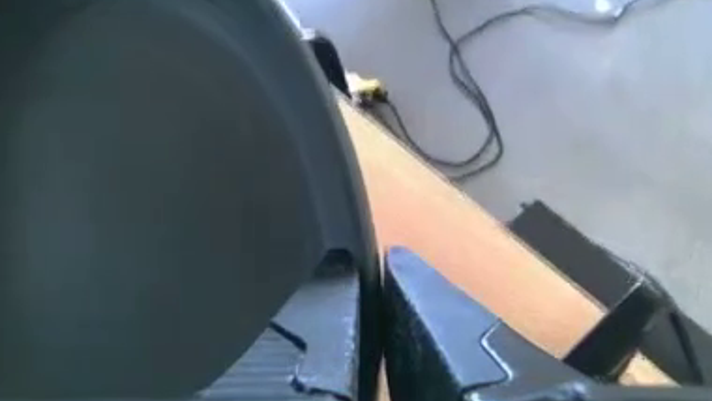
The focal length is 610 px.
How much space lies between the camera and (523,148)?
1440 millimetres

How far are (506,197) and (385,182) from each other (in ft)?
3.886

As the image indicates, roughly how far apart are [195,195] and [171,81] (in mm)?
29

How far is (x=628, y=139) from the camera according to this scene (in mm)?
1405

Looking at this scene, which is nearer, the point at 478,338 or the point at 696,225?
the point at 478,338

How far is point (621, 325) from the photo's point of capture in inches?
7.02

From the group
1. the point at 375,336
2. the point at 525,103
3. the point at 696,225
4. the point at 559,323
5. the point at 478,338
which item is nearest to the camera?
the point at 478,338

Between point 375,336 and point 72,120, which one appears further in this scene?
point 72,120

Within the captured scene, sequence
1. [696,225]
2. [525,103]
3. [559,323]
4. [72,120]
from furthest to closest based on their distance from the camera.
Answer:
[525,103] > [696,225] > [559,323] > [72,120]

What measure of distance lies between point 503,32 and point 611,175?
0.492m

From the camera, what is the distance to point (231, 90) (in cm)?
13.7

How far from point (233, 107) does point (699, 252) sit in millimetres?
1331

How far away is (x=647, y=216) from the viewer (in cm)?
131.2

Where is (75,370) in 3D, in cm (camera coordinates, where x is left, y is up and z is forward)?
(7.3, -4.4, 15.5)

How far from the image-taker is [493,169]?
1.426 m

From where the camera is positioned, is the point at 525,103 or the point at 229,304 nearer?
the point at 229,304

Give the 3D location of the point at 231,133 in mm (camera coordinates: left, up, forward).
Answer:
(29, 15, 138)

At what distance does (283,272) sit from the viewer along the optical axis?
0.431 ft

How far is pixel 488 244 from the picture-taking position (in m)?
0.227

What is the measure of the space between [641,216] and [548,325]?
4.021 ft

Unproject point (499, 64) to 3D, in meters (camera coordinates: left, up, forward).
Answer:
(-0.363, 0.349, 1.570)

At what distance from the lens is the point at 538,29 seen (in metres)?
1.603

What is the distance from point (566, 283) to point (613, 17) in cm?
156.7
